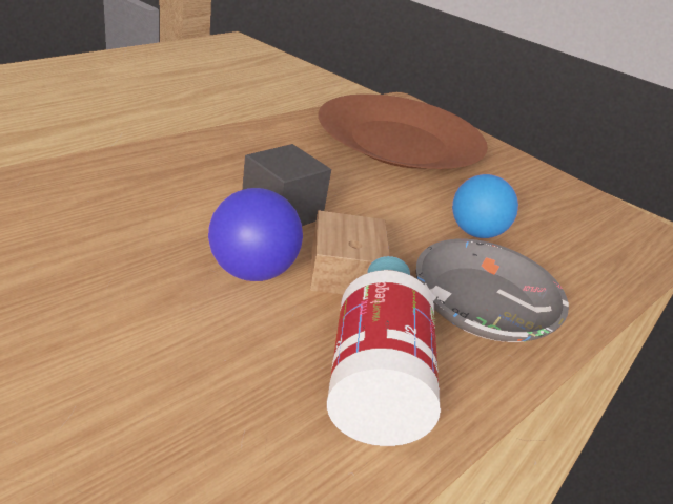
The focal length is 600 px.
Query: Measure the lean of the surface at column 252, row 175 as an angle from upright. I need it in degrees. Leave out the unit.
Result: 0
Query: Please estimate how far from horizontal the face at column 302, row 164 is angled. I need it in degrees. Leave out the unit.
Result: 0
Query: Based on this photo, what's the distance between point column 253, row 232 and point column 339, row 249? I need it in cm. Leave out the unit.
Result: 7
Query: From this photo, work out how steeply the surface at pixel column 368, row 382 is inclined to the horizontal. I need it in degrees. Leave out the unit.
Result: 90
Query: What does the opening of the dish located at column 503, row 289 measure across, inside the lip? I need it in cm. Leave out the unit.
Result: 11
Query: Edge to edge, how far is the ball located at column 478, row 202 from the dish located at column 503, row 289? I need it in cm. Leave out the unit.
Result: 2
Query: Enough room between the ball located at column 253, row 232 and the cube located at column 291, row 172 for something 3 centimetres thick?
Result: no
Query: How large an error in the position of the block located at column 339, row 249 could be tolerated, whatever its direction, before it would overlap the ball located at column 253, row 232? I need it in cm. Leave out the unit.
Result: 1
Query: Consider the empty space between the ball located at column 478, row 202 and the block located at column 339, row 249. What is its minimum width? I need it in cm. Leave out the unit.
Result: 8
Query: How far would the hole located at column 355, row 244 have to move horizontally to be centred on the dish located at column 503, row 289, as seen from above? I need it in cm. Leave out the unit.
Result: 11
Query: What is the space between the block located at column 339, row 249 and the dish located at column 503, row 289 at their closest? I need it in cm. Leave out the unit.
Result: 2
